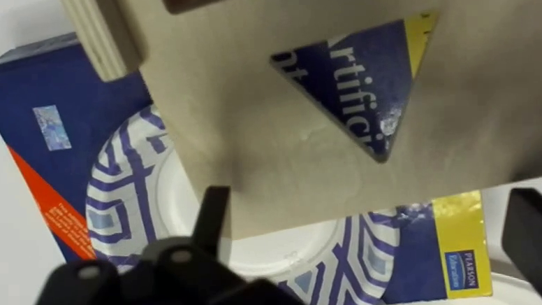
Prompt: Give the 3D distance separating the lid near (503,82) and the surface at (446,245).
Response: Approximately 143 millimeters

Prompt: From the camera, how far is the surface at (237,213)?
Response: Approximately 178 millimeters

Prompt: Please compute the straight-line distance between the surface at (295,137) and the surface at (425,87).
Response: Approximately 42 millimeters

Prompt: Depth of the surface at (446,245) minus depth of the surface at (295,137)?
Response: Approximately 107 millimeters

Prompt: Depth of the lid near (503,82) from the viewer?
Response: Approximately 147 millimeters

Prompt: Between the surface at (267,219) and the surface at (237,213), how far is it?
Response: Approximately 11 millimeters

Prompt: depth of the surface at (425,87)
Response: Approximately 151 millimeters

